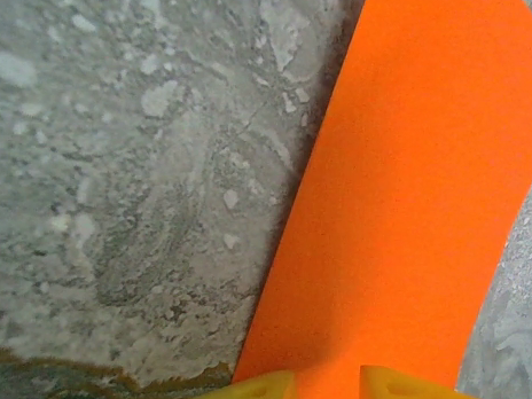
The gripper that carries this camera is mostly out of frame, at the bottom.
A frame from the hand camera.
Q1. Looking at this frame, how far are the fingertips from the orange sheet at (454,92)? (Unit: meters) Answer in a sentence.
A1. The orange sheet at (454,92) lies roughly 0.070 m from the fingertips.

